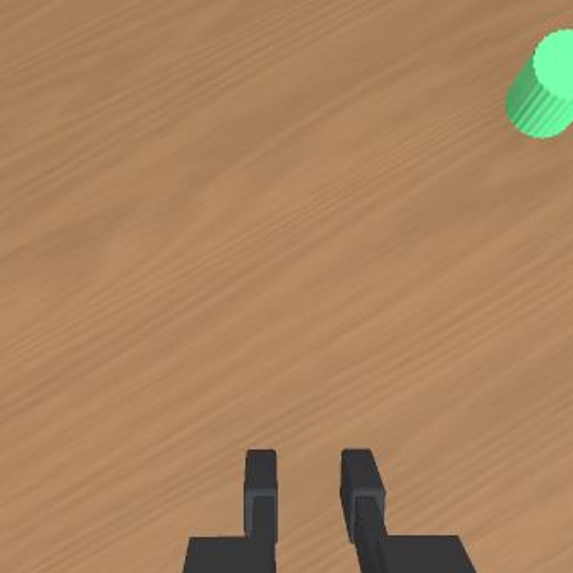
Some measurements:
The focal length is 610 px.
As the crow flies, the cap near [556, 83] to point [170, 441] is 13.8 cm.
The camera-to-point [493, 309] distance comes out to 17.2 cm.
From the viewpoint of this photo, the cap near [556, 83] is 16.8 cm away.
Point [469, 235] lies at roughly 17.8 cm from the camera.
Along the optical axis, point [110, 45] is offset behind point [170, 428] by 2.9 cm.
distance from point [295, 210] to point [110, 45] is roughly 7.6 cm
